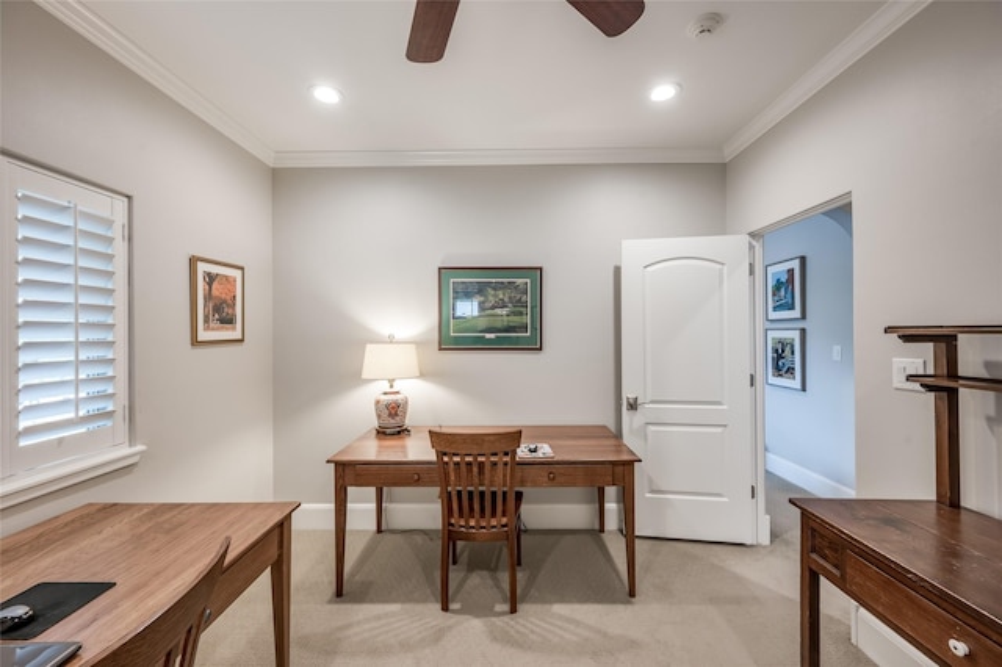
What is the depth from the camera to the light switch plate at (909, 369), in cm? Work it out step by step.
Edges: (891, 369), (926, 369)
Physical span across the view ≈ 14.0 cm
Span in pixels = 926 - 891 = 35 px
Focal length ≈ 410 px
Depth = focal length × physical span / span in pixels = 410 × 14.0 / 35 = 164.0 cm
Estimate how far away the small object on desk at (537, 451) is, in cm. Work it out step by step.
Edges: (517, 451), (552, 450)
Physical span across the view ≈ 20.0 cm
Span in pixels = √((552 - 517)² + (451 - 450)²) = 35 px
Depth = focal length × physical span / span in pixels = 410 × 20.0 / 35 = 234.3 cm
